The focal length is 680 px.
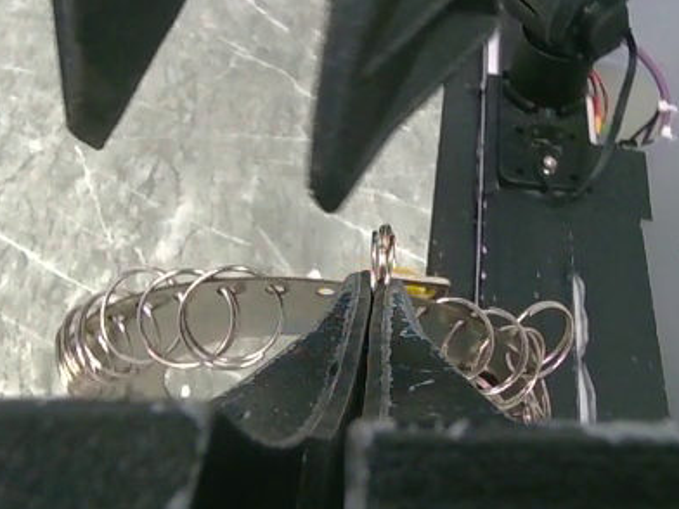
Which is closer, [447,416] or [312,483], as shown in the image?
[312,483]

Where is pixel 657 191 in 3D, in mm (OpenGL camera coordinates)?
(236, 46, -480)

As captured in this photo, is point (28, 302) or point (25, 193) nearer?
point (28, 302)

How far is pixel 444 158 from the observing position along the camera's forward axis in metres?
0.503

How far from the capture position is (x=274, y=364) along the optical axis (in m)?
0.097

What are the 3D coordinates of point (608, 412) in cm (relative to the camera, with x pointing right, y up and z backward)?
(16.0, -9.4, -39.4)

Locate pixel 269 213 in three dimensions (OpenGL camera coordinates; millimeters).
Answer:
(-48, 29, -478)

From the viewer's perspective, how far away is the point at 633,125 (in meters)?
0.515

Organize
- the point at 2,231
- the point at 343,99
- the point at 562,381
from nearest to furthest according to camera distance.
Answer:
1. the point at 343,99
2. the point at 562,381
3. the point at 2,231

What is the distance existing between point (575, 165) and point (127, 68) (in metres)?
0.355

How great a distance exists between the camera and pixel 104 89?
0.220 meters

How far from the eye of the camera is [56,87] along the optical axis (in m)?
0.543

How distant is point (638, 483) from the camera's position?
0.031 metres

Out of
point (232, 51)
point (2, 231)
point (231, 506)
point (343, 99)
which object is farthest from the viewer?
point (232, 51)

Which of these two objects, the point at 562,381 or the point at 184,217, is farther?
the point at 184,217

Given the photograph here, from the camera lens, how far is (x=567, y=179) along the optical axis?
477mm

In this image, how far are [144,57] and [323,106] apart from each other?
0.095m

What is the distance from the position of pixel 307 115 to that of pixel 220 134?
6.7cm

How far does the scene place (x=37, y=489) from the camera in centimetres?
3.4

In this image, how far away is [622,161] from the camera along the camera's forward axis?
0.495 m

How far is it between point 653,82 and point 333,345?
0.534 m

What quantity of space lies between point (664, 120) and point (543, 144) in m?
0.111

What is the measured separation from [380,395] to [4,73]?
562mm
